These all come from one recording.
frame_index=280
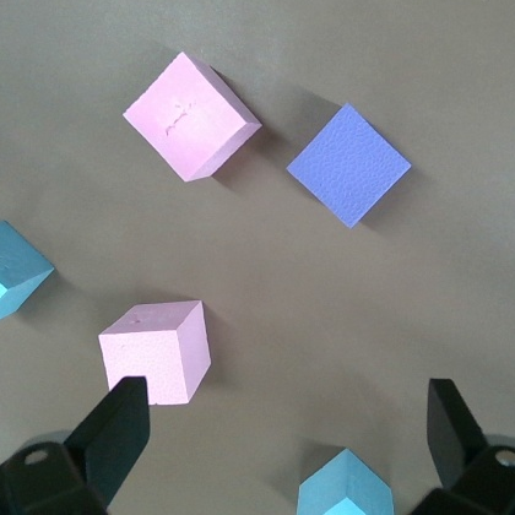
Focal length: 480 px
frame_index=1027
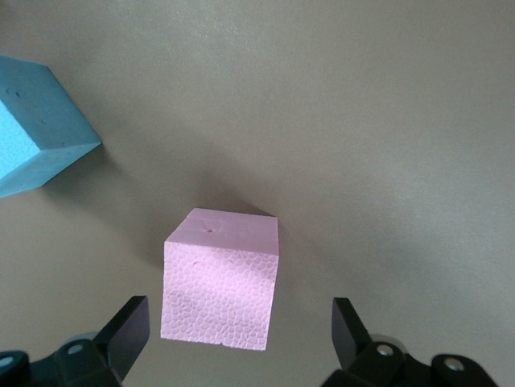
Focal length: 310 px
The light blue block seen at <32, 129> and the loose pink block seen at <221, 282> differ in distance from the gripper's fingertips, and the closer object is the loose pink block.
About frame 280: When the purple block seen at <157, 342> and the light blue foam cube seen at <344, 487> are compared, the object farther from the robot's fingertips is the light blue foam cube.
